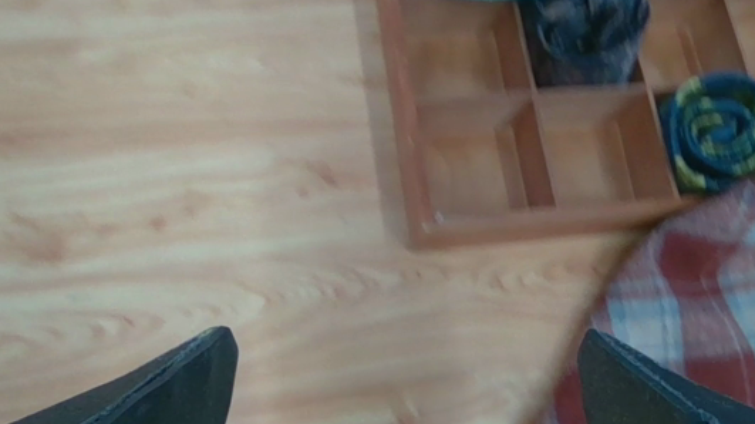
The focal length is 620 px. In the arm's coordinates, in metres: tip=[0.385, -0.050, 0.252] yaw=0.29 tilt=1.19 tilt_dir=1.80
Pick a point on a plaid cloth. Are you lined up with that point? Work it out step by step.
Plaid cloth: pixel (723, 113)
Spot straight below the gripper: (357, 414)
Offset right in the image ≈ 0.243 m
Offset up in the image ≈ 0.204 m
Image right, in the arm's axes = (cos(yaw), sin(yaw)) = (cos(0.29), sin(0.29)) = (0.958, 0.286)
Image up, in the arm's axes = (-sin(yaw), cos(yaw)) = (-0.286, 0.958)
Move = offset right × image right + offset up × image up = 0.243 × (0.958, 0.286) + 0.204 × (-0.286, 0.958) = (0.174, 0.265) m
Goal = tip + move = (0.385, -0.050) + (0.174, 0.265) = (0.559, 0.215) m
Length of the move = √(0.174² + 0.265²) = 0.317 m
Lined up (within 0.02 m)? 0.317 ≥ 0.02, so no
